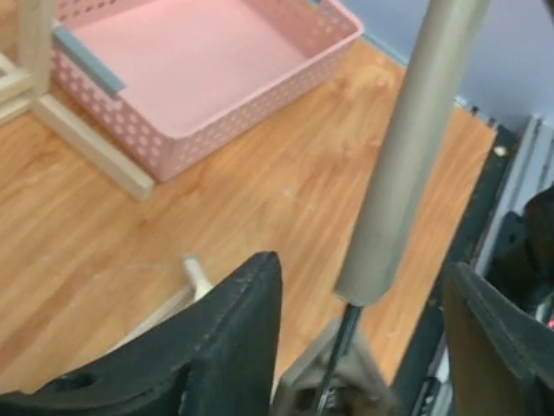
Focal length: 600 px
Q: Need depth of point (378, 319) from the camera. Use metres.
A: 0.562 m.
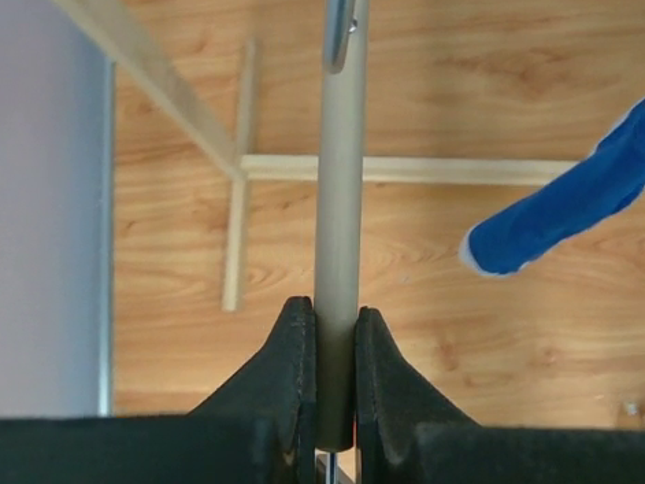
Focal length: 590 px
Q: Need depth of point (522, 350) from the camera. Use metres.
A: 0.536 m.
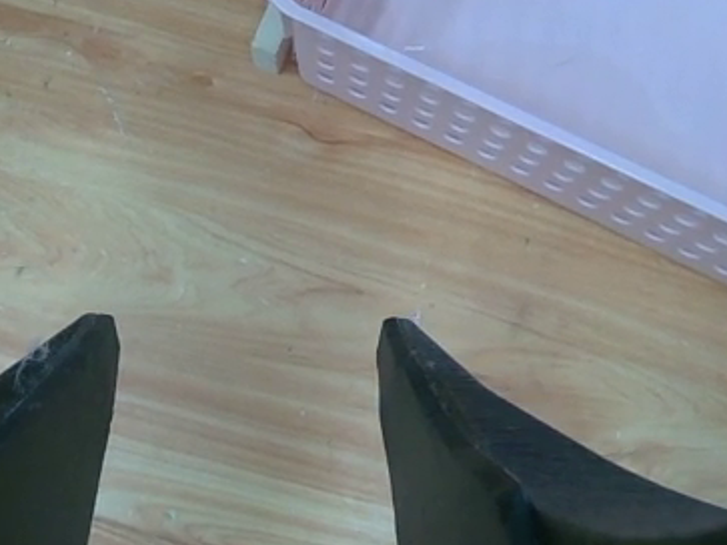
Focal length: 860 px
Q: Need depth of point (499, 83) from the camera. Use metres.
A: 0.385 m.
